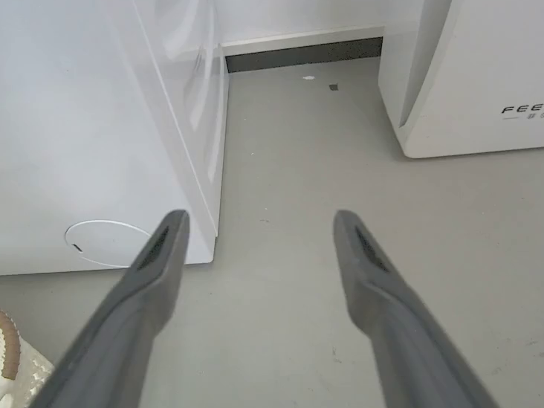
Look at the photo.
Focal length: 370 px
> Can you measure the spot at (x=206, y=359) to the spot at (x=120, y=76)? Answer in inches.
13.3 inches
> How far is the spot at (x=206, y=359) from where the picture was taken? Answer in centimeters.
44.4 centimeters
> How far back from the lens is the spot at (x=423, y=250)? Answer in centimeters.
51.4 centimeters
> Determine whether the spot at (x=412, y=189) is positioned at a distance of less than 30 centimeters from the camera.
nope
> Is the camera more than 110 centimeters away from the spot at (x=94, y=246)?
nope
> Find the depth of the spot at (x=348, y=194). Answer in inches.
23.2 inches
